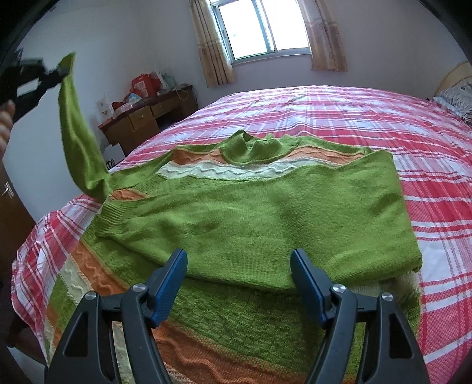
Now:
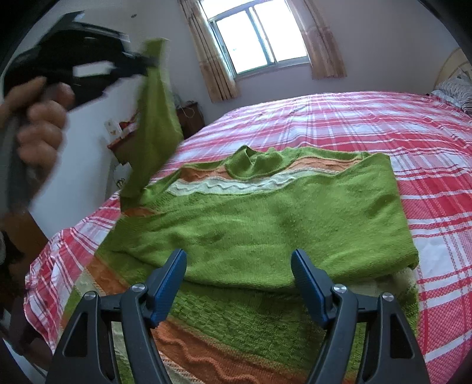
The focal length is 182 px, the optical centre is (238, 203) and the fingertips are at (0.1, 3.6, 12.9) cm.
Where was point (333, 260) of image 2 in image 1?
[339, 261]
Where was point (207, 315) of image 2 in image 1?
[201, 312]
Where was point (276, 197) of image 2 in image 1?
[276, 186]
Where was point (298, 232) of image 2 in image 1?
[301, 226]
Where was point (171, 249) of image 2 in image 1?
[161, 238]
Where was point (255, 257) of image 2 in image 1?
[254, 251]
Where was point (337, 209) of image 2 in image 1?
[341, 204]
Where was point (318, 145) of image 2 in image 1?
[318, 135]
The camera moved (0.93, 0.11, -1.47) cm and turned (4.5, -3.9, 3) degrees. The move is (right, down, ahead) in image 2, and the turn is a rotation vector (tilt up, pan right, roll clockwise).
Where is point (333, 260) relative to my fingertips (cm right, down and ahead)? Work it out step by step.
Match in image 1: (339, 261)
Lens distortion: too large to triangulate
Estimated depth ≈ 11.0 cm
Right of the camera ≈ 6.7 cm
Down from the camera ≈ 4.0 cm
From the fingertips = (right, down, depth) − fingertips = (6.7, 4.0, 11.0) − (0.1, 3.6, 12.9) = (6.6, 0.4, -1.9) cm
Between the fingers? no
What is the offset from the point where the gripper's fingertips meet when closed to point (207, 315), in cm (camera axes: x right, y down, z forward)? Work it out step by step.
Match in image 1: (201, 312)
Lens distortion: significant, but it mostly cancels in the depth
Without the rotation = (201, 312) rotated by (-4.5, 3.9, -3) degrees = (218, 333)
Parallax in y = 333 − 315 = 18 px
Pixels from centre = 333 − 203 = 130 px
Depth = (focal length × move down − pixels from centre × move ahead) ÷ parallax = (182 × 0.11 − 130 × (-1.47)) ÷ 18 = (20.02 − (-191.1)) ÷ 18 = 211.12 ÷ 18 = 11.7 cm
Right of the camera ≈ -2.3 cm
Down from the camera ≈ 8.5 cm
From the fingertips = (right, down, depth) − fingertips = (-2.3, 8.5, 11.7) − (0.1, 3.6, 12.9) = (-2.4, 4.9, -1.2) cm
Between the fingers? no
